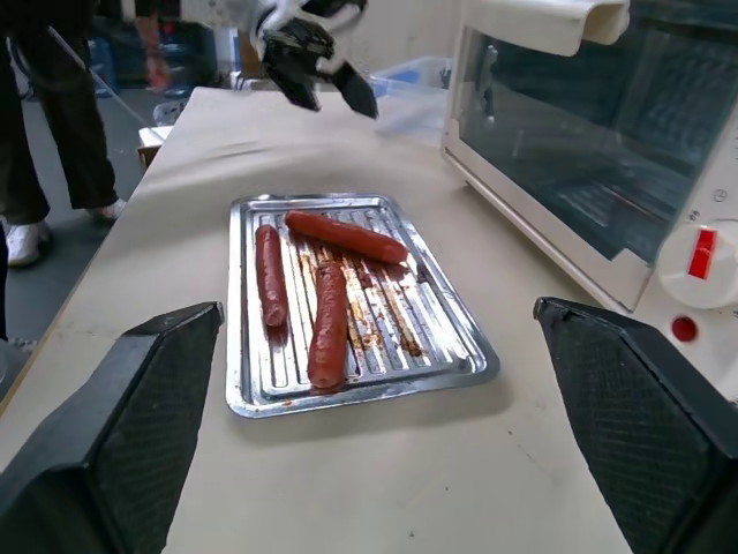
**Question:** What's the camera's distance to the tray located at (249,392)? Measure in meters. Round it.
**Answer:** 0.23 m

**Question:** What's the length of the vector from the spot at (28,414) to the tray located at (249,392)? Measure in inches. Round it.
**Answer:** 4 in

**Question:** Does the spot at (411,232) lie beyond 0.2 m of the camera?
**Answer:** Yes

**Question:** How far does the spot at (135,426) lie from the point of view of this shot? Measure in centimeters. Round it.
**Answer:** 6 cm

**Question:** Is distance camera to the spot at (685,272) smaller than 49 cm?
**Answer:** Yes

